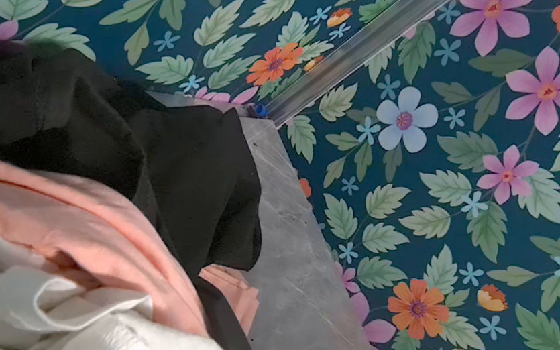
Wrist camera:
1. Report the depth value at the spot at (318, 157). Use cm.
77.1
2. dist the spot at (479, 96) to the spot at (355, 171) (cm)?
19.8
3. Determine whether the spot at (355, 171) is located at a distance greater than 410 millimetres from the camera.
Yes
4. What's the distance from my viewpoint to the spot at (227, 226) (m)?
0.411
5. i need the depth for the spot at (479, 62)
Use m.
0.643
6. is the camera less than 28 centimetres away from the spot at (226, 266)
No
